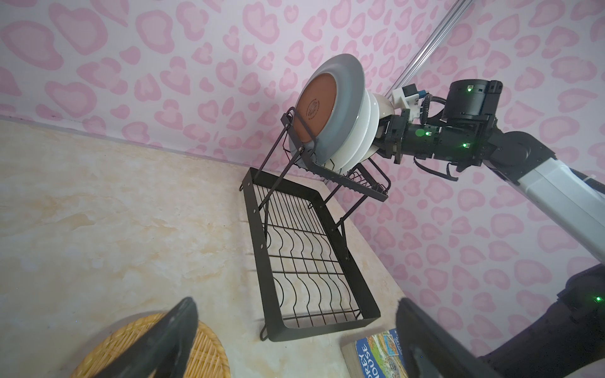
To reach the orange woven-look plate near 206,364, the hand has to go left.
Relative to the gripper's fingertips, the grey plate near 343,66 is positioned 98 mm to the right, 102 mm up and 386 mm forward.
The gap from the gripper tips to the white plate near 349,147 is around 345 mm.
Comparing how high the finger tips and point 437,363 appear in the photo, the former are higher.
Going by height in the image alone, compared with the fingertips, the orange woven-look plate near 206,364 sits lower.
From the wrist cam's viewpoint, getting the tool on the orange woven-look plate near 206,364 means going down.
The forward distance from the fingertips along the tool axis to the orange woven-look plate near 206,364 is 101 mm.
